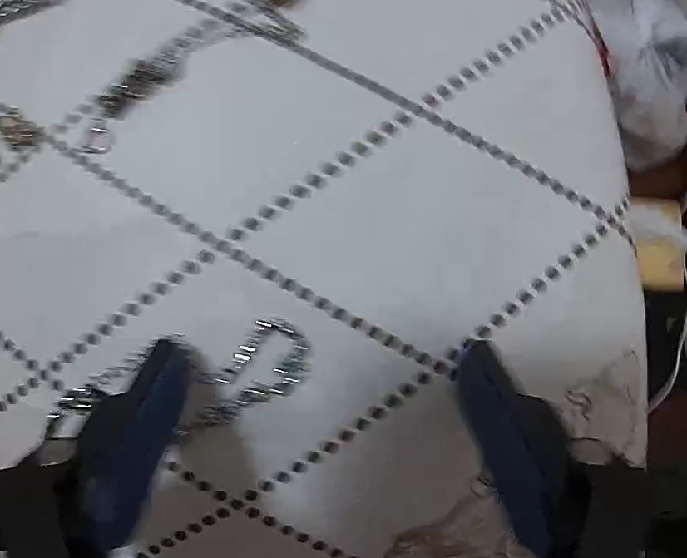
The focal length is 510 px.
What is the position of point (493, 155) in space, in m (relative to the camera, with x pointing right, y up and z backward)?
(0.041, 0.033, -0.131)

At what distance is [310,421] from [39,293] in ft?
0.266

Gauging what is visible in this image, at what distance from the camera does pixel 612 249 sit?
0.130m

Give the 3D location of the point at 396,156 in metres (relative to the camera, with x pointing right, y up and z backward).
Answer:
(0.014, 0.031, -0.130)

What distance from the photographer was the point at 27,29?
128 millimetres

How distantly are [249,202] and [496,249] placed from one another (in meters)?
0.065

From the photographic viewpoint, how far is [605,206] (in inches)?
5.16

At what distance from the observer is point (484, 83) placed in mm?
132

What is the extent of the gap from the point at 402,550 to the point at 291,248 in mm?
86

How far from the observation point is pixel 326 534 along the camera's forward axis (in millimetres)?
123

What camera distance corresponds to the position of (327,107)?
13.0 cm

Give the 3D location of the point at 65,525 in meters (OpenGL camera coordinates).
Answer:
(-0.041, -0.039, -0.064)

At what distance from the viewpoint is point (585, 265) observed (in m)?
0.130

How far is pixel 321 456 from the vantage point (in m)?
0.125

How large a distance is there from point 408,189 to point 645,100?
467 millimetres

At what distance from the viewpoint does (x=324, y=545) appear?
123 millimetres

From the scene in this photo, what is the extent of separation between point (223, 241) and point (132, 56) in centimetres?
6.2

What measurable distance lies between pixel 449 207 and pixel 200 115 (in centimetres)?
7.1
